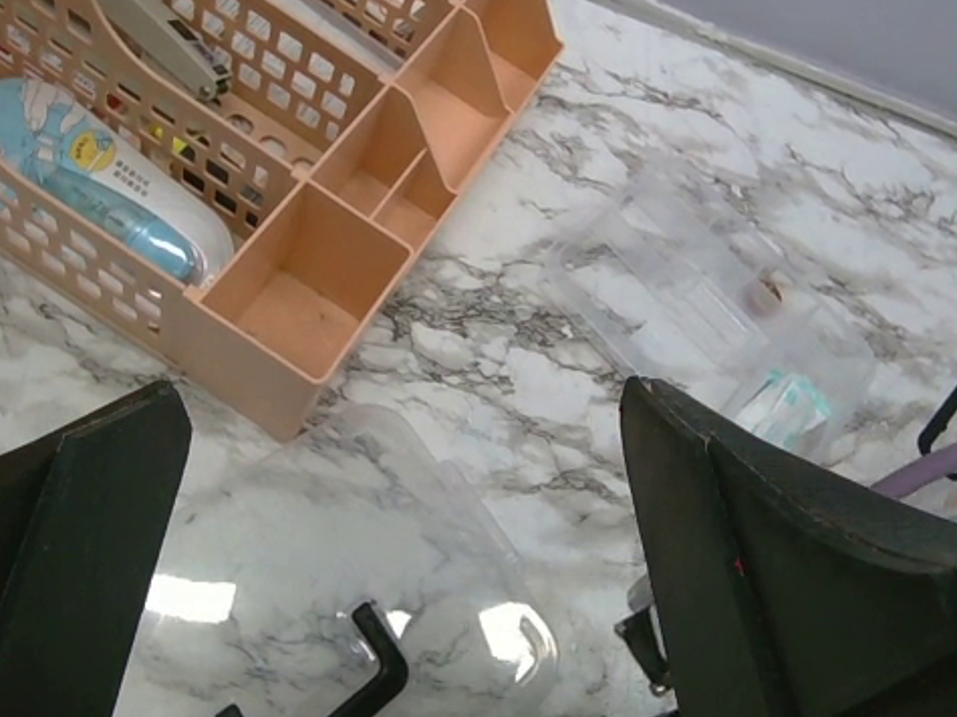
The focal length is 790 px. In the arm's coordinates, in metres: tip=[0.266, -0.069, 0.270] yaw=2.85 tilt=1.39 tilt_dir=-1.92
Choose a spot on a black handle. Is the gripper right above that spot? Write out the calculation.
Black handle: pixel (385, 685)
Spot straight below the gripper: (249, 596)
Error right in the picture ≈ 0.060 m
Error up in the picture ≈ -0.038 m
Picture right, in the arm's axes = (cos(yaw), sin(yaw)) = (cos(2.85), sin(2.85)) = (-0.958, 0.287)
Picture up, in the arm's axes = (-sin(yaw), cos(yaw)) = (-0.287, -0.958)
Move = error right × picture right + error up × picture up = 0.060 × (-0.958, 0.287) + (-0.038) × (-0.287, -0.958) = (-0.047, 0.054) m
Goal = tip + move = (0.266, -0.069) + (-0.047, 0.054) = (0.219, -0.015) m
Distance to move = √((-0.047)² + 0.054²) = 0.072 m
Lined up (within 0.02 m)? 0.072 ≥ 0.02, so no
